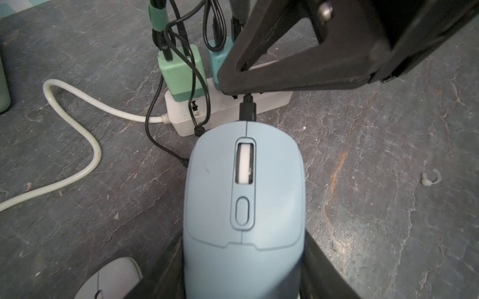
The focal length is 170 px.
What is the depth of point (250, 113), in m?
0.099
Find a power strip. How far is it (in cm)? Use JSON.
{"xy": [228, 110], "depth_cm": 19.7}
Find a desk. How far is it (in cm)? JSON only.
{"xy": [376, 181], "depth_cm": 19.3}
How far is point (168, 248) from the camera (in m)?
0.076
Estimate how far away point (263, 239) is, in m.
0.069
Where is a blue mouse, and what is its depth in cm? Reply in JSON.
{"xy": [244, 206], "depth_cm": 7.2}
